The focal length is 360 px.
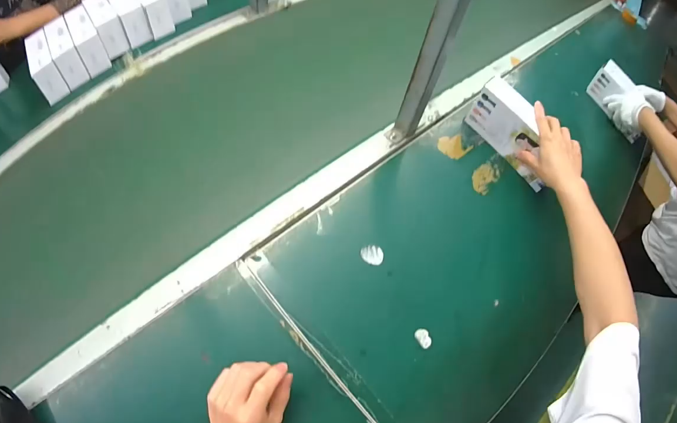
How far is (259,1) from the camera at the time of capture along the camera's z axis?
2.282 ft

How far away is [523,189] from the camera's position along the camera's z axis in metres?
0.601

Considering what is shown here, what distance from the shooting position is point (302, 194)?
53.5cm

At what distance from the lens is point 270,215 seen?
0.510 metres

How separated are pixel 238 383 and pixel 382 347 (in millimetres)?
203

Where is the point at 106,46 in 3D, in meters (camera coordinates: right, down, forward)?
(-0.472, -0.357, 0.588)

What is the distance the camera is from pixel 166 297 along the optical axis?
441 mm

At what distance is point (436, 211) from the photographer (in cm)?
55.0

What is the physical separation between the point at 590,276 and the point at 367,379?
0.313 meters

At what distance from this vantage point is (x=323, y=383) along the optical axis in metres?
0.421

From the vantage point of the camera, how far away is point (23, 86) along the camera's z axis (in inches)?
23.61

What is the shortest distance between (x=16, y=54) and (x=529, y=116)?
118.9 centimetres

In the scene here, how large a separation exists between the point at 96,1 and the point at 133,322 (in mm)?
713

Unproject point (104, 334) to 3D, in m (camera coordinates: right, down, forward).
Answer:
(-0.318, 0.169, 0.402)

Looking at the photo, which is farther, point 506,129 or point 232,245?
point 506,129

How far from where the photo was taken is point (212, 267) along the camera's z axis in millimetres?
467

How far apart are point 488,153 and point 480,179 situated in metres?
0.067

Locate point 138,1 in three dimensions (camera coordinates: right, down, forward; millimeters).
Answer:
(-397, -448, 576)

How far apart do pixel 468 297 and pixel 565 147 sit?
28.8cm
